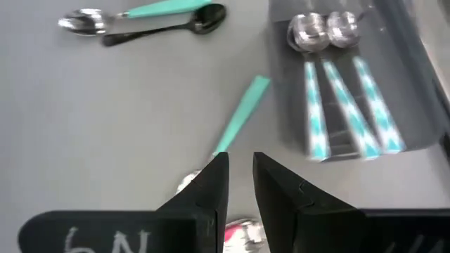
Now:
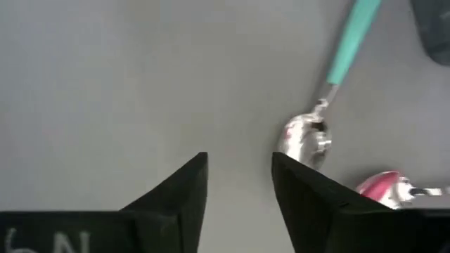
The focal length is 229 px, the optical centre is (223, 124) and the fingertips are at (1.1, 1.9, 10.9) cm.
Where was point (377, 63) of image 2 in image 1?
[251, 142]
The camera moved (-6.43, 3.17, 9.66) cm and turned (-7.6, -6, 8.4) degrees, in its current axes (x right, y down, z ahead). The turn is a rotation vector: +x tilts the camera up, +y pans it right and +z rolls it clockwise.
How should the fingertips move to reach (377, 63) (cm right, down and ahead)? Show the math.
Match in image 1: (251, 142)
Lens distortion: small
Without the rotation = (251, 142) rotated by (7.6, 6, -8.4) degrees = (276, 106)
Disparity in x = 276 - 377 = -101 px
Pixels from centre = 276 - 223 = 53 px
Depth = (focal length * move right - pixels from centre * move ahead) / disparity = (229 * (-6.43) - 53 * 9.66) / (-101) = (-1472.47 - 511.98) / (-101) = -1984.45 / (-101) = 19.6 cm
Right of the camera = (x - centre x) * depth / focal length = (377 - 223) * 19.6 / 229 = 13.2 cm
Down from the camera = (y - centre y) * depth / focal length = (63 - 124) * 19.6 / 229 = -5.2 cm
Offset = (right, down, depth) - fingertips = (13.2, -5.2, 19.6) - (1.1, 1.9, 10.9) = (12.1, -7.1, 8.7) cm
Between the fingers? no
